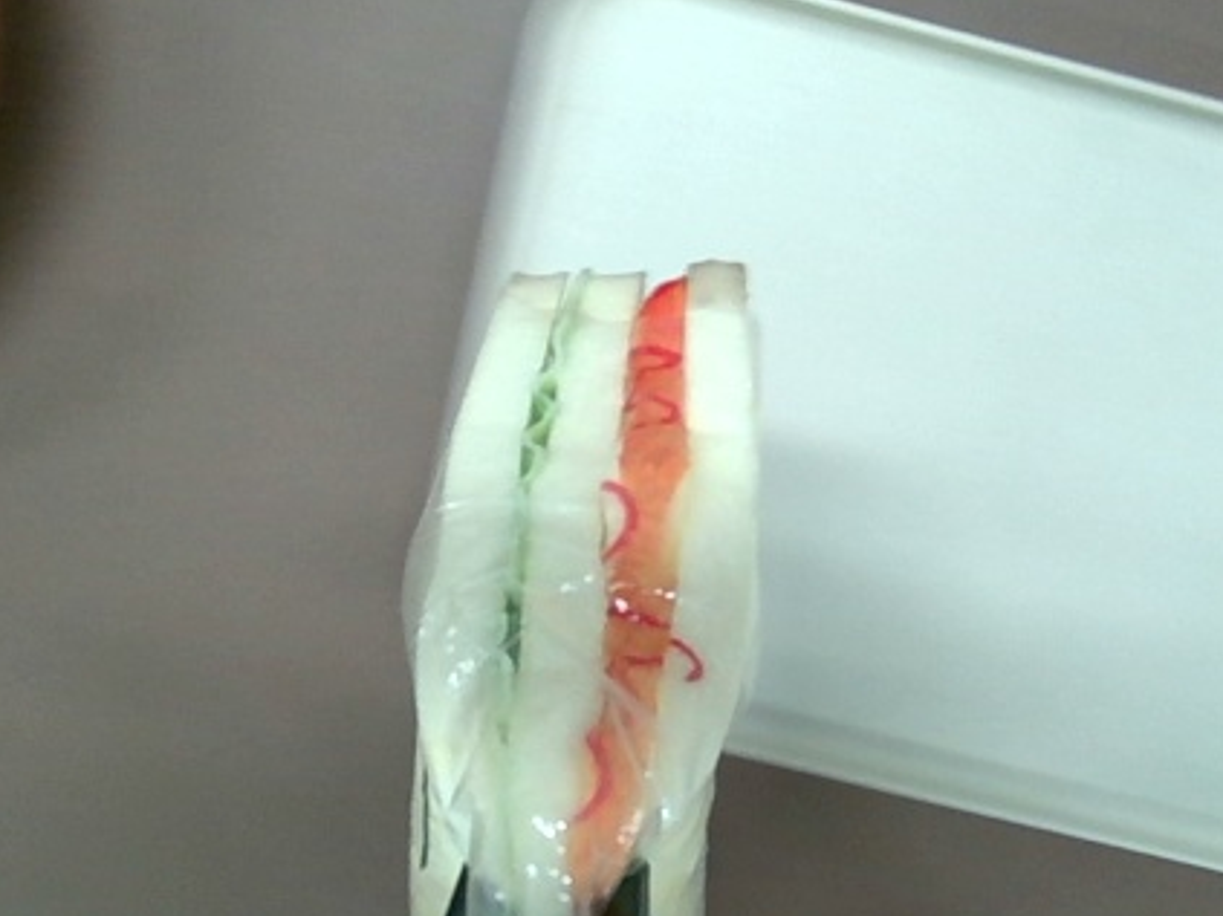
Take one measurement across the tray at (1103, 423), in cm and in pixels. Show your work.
Actual size: about 27.4 cm
Opposite edges: (896, 793), (1087, 66)
Size in pixels = sqrt((1087 - 896)^2 + (793 - 66)^2) = 752 px
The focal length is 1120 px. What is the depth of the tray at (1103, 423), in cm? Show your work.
Depth = focal length * actual size / size in pixels = 1120 * 27.4 / 752 = 40.8 cm
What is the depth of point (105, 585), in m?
0.44
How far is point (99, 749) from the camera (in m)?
0.46
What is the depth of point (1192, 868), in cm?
44.8
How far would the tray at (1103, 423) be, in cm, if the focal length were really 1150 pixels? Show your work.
Depth = focal length * actual size / size in pixels = 1150 * 27.4 / 752 = 41.9 cm
